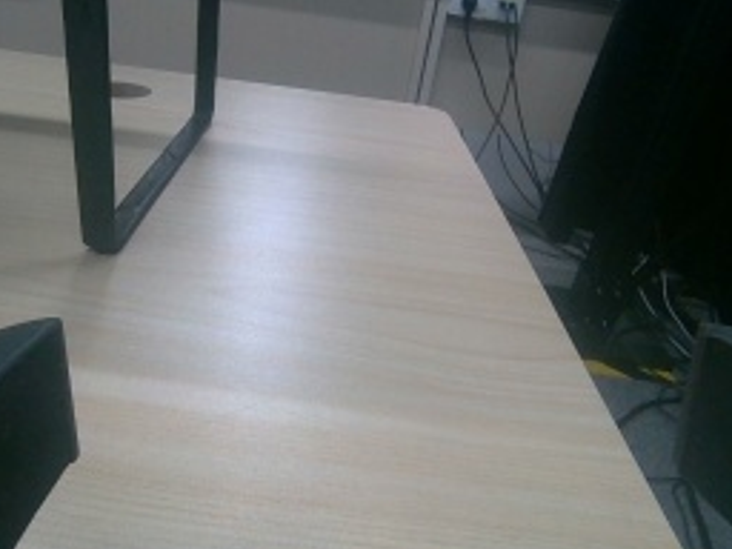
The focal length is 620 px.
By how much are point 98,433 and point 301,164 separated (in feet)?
0.869

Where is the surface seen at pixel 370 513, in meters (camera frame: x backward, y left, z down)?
(-0.169, -0.001, 0.065)

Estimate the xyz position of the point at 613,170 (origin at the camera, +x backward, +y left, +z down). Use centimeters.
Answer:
(-133.0, -50.2, -21.2)

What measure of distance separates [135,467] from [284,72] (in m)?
1.526

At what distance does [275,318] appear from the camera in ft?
0.814

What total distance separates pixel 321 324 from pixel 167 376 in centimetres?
6.8

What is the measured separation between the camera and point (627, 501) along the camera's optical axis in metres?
0.194

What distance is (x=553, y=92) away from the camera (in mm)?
1584

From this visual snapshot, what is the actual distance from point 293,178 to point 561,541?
0.885ft

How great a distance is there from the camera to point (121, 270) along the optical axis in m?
0.260

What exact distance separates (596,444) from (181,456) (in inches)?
5.39

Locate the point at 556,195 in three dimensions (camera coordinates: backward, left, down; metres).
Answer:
(-1.403, -0.409, -0.170)

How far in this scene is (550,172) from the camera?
166.5 centimetres

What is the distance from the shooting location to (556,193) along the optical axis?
1.402 meters

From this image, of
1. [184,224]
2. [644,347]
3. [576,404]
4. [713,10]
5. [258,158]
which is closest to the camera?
[576,404]

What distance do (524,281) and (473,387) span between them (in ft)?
0.333

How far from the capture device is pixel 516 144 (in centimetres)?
164.0

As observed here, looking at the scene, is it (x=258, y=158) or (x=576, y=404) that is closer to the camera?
(x=576, y=404)

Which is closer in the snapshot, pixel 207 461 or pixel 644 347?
pixel 207 461

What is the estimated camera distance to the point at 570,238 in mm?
1412

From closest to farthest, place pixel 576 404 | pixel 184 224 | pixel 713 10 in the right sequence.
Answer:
pixel 576 404 → pixel 184 224 → pixel 713 10

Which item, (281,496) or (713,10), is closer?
(281,496)

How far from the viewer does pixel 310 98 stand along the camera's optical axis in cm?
56.8
